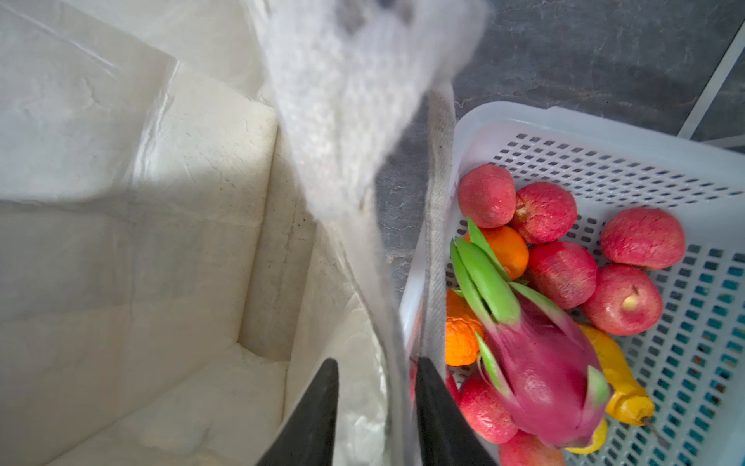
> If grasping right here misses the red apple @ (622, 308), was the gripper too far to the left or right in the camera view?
Left.
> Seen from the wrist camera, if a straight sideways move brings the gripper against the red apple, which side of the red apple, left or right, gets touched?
Left.
